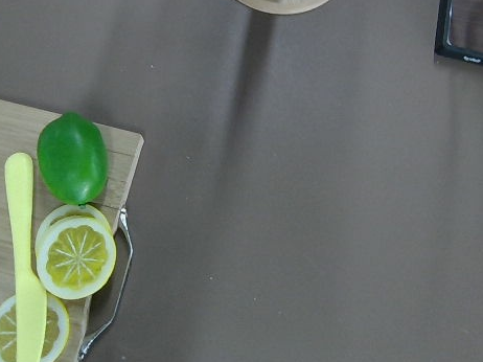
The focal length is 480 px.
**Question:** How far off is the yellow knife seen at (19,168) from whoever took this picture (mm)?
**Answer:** 388 mm

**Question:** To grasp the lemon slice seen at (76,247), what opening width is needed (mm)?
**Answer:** 58 mm

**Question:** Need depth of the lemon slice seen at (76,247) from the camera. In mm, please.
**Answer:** 366 mm

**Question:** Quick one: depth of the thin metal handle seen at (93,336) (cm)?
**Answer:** 36.9 cm

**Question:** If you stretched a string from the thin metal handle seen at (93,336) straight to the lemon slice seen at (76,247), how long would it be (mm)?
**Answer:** 70 mm

